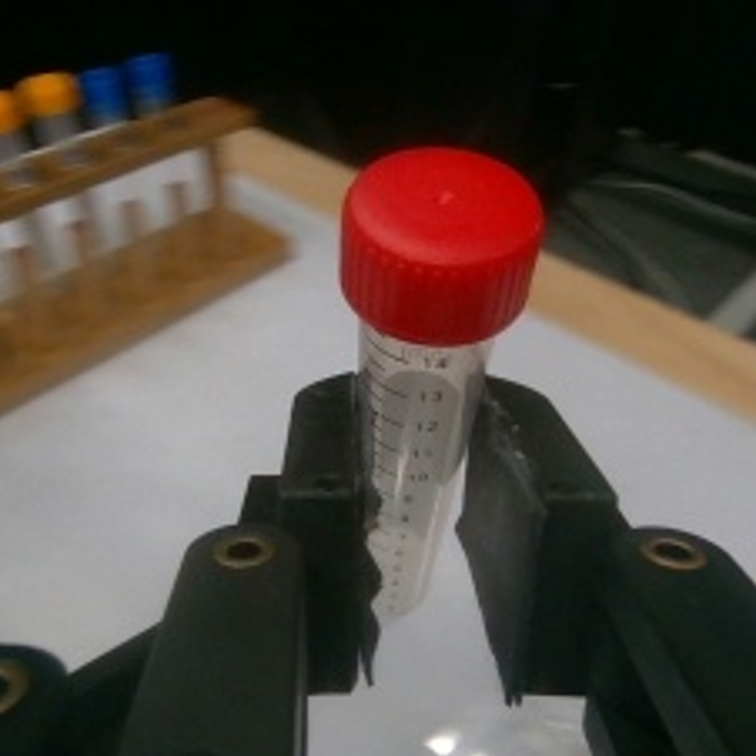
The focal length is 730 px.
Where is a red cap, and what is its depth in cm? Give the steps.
Pixel: (439, 235)
Edges: (342, 245), (536, 245)
Apparent span = 536 - 342 = 194 px
Real span ≈ 1.6 cm
Depth = focal length * real span / apparent span = 730 * 1.6 / 194 = 6.0 cm
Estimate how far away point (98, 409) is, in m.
0.358
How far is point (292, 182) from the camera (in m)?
0.580
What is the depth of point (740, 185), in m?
1.884
